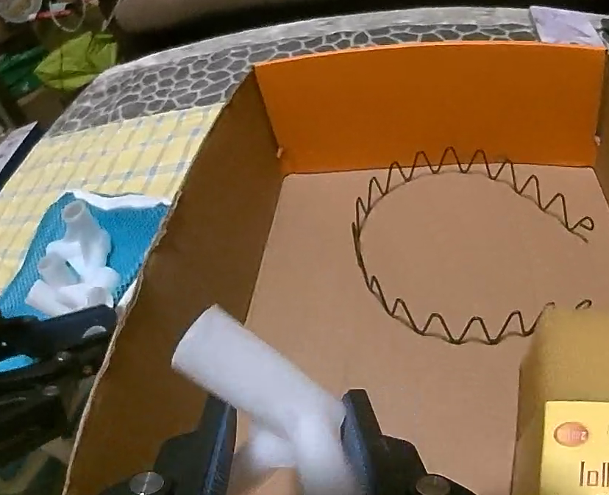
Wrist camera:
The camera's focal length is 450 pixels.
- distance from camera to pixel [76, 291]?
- I'd estimate 10.1 inches.
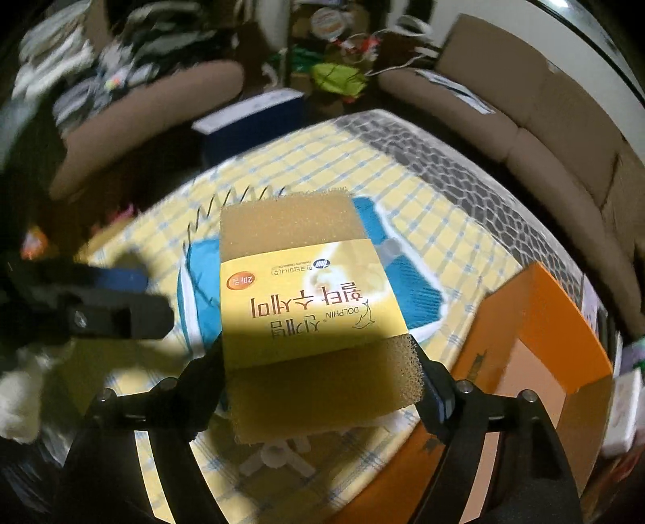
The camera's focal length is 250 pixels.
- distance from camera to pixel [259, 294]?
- I'd estimate 3.9 inches.
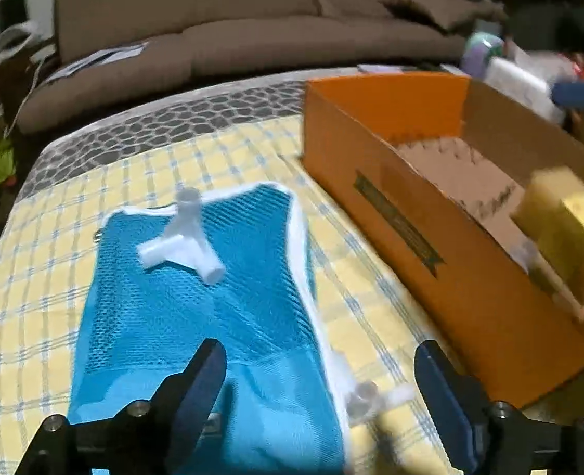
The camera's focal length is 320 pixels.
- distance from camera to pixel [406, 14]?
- I'd estimate 49.1 inches.
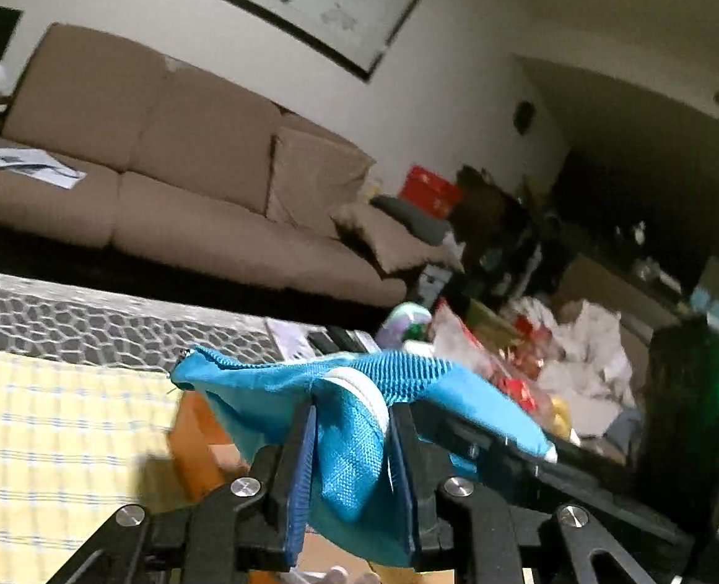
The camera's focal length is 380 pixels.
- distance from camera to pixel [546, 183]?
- I'd estimate 138.4 inches.
